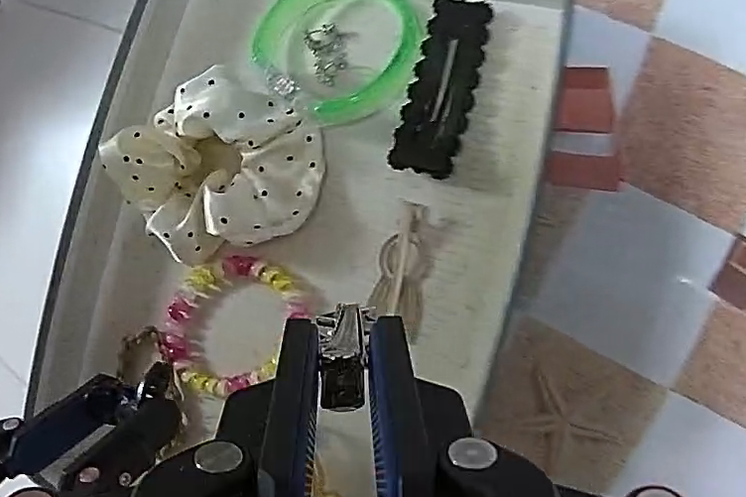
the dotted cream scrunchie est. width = 3.4 in.
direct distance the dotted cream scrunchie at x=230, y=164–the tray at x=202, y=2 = 4.2 in.
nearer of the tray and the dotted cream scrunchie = The dotted cream scrunchie.
